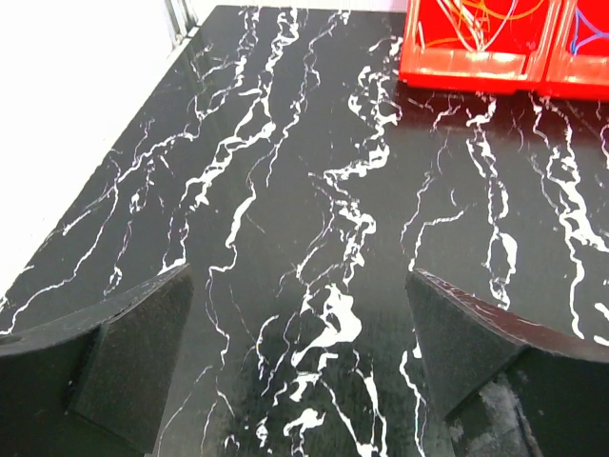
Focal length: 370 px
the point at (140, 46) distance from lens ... 44.7 centimeters
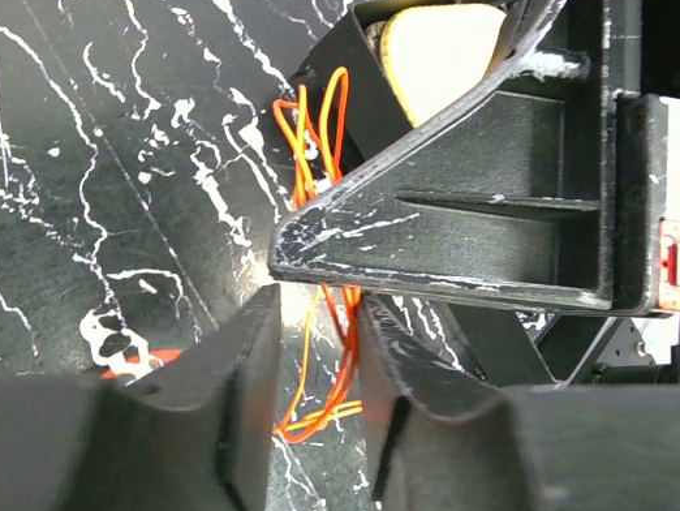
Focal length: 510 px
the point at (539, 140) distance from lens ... 13.3 centimeters
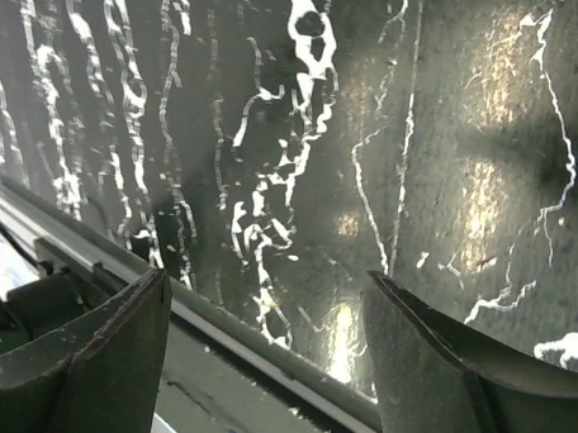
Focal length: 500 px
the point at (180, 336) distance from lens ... 38.3 centimeters
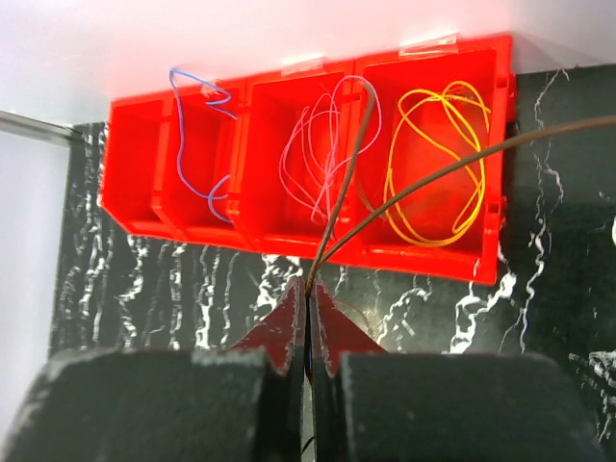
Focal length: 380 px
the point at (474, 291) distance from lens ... 33.5 centimeters
